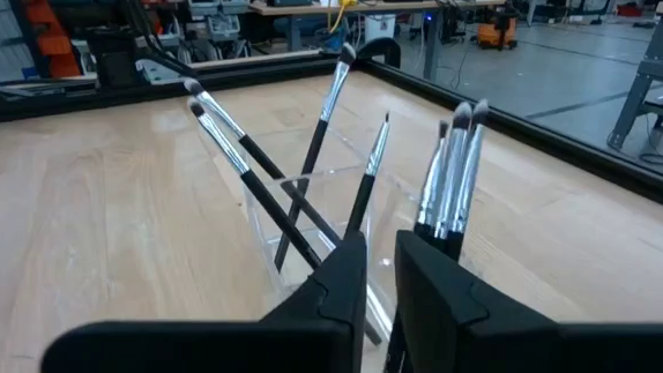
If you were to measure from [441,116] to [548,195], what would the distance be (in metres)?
0.188

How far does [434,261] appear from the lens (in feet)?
0.268

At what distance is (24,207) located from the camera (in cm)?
29.7

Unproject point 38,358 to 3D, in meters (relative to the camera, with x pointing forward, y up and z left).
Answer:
(0.188, -0.085, 0.144)

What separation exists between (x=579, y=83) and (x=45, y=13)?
12.833 ft

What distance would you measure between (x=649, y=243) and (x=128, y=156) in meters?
0.445

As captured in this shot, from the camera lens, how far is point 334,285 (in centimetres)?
7.1

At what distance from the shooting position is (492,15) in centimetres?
422.1

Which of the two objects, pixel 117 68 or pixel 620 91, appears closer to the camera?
pixel 117 68

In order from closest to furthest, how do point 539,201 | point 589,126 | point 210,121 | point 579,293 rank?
point 210,121 < point 579,293 < point 539,201 < point 589,126

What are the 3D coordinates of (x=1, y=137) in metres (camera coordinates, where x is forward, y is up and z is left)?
(0.409, 0.052, 0.355)

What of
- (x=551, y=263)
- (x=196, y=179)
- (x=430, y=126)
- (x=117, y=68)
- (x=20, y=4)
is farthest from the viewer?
(x=20, y=4)

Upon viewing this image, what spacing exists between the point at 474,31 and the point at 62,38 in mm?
4144

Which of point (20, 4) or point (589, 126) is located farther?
point (589, 126)

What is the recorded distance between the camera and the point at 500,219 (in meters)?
0.282

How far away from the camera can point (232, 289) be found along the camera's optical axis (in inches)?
8.88

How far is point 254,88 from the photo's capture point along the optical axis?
1.834ft

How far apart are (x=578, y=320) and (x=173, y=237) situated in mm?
259

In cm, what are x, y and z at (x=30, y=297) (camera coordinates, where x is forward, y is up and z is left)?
(22.1, -6.4, 17.4)

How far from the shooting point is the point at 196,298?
0.721ft

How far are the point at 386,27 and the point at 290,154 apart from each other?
4.369 meters

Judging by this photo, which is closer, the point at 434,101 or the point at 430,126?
the point at 430,126

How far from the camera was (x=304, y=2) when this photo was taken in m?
2.084
